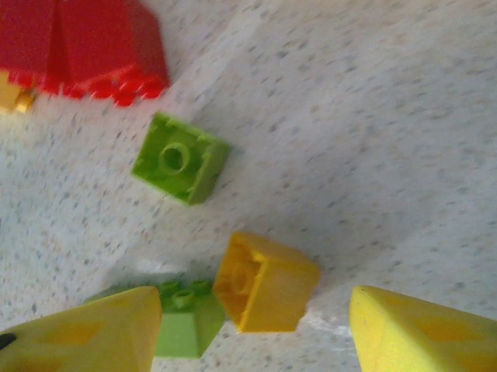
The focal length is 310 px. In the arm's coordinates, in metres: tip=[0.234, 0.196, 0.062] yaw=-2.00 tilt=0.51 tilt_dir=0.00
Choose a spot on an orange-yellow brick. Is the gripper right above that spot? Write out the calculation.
Orange-yellow brick: at (265, 283)
Where the gripper would land: (267, 280)
Error right in the image: about 0.000 m
Error up in the image: about -0.001 m
Image right, in the arm's axes = (cos(yaw), sin(yaw)) = (cos(-2.00), sin(-2.00)) = (-0.416, -0.909)
Image up, in the arm's axes = (-sin(yaw), cos(yaw)) = (0.909, -0.416)
Move = error right * image right + error up * image up = 0.000 * (-0.416, -0.909) + (-0.001) * (0.909, -0.416) = (-0.001, 0.000) m
Target = tip + move = (0.234, 0.196) + (-0.001, 0.000) = (0.233, 0.196) m
Distance to move = sqrt((-0.001)^2 + 0.000^2) = 0.001 m
Lined up (within 0.02 m)? 0.001 < 0.02, so yes
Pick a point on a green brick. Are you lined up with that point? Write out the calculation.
Green brick: at (187, 318)
Where the gripper would land: (267, 280)
Error right in the image: about -0.033 m
Error up in the image: about -0.017 m
Image right, in the arm's axes = (cos(yaw), sin(yaw)) = (cos(-2.00), sin(-2.00)) = (-0.416, -0.909)
Image up, in the arm's axes = (-sin(yaw), cos(yaw)) = (0.909, -0.416)
Move = error right * image right + error up * image up = -0.033 * (-0.416, -0.909) + (-0.017) * (0.909, -0.416) = (-0.002, 0.037) m
Target = tip + move = (0.234, 0.196) + (-0.002, 0.037) = (0.232, 0.233) m
Distance to move = sqrt((-0.002)^2 + 0.037^2) = 0.037 m
Lined up (within 0.02 m)? 0.037 >= 0.02, so no
